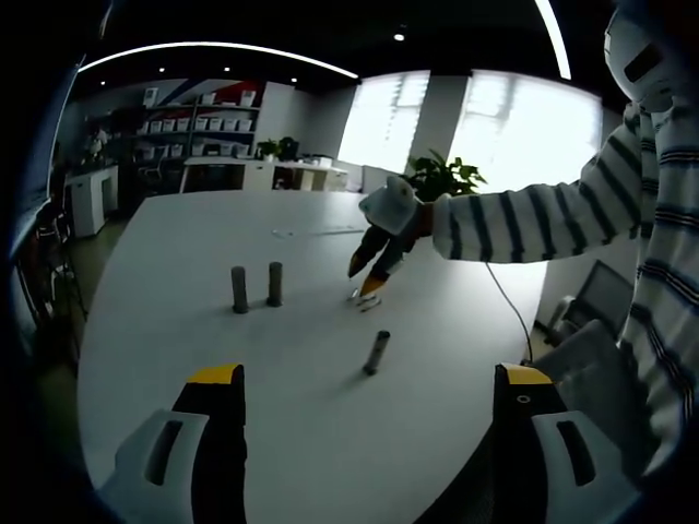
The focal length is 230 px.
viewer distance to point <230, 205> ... 70 centimeters
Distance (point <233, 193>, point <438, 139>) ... 263 centimeters
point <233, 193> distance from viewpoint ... 85 centimeters
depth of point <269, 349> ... 25 centimeters
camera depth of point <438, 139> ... 255 centimeters
